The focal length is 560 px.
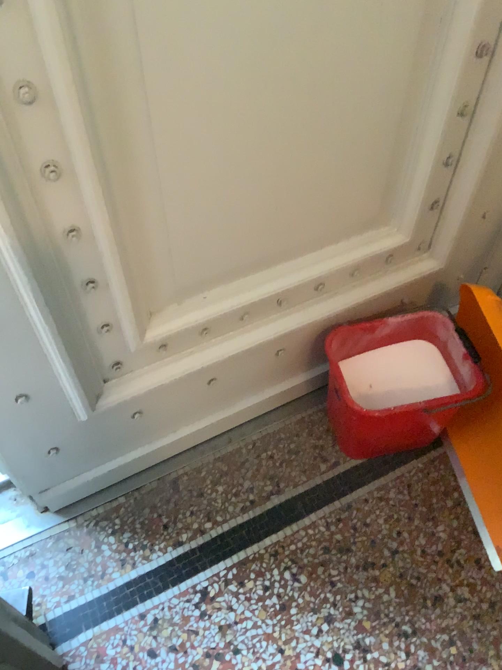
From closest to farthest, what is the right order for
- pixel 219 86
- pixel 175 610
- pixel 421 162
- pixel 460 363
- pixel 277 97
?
pixel 219 86
pixel 277 97
pixel 421 162
pixel 175 610
pixel 460 363

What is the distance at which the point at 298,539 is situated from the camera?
1.21m

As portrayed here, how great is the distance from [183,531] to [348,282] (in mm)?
652

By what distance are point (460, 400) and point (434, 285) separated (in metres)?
0.39

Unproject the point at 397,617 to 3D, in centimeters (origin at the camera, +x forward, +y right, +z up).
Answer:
(111, 29, -58)

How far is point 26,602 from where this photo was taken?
1121 millimetres

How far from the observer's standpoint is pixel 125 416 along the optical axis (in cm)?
115

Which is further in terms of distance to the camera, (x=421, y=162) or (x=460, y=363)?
(x=460, y=363)

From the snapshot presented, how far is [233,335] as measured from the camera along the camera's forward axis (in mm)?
1132

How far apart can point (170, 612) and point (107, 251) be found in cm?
75

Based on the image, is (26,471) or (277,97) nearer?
(277,97)

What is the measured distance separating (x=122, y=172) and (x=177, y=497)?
0.78m

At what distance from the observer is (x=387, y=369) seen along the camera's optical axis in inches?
51.1

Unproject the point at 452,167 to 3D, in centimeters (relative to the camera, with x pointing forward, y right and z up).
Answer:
(110, 40, 32)

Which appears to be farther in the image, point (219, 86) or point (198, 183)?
point (198, 183)

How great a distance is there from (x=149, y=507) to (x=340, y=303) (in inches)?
24.7

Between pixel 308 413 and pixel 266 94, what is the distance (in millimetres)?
835

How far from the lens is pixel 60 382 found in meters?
0.98

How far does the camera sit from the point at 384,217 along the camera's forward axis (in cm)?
113

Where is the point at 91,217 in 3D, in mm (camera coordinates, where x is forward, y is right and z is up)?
(773, -220, 154)

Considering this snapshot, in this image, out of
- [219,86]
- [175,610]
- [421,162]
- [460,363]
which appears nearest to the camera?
[219,86]

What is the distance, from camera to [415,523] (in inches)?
48.2

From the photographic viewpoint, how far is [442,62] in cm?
89
